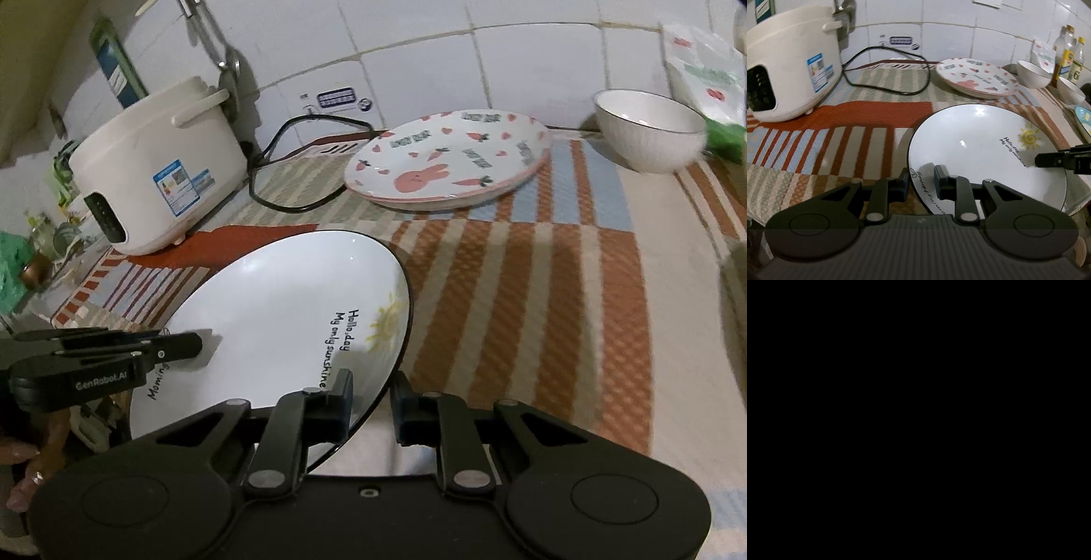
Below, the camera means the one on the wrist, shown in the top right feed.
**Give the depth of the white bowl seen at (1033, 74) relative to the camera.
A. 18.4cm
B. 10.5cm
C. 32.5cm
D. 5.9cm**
C. 32.5cm

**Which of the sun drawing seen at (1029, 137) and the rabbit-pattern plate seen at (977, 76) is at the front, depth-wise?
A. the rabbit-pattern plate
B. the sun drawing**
B. the sun drawing

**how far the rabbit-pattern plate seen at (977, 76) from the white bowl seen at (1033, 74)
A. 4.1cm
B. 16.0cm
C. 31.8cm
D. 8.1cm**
B. 16.0cm

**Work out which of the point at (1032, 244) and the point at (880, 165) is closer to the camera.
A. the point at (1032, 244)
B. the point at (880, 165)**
A. the point at (1032, 244)

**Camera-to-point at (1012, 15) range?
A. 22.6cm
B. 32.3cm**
B. 32.3cm

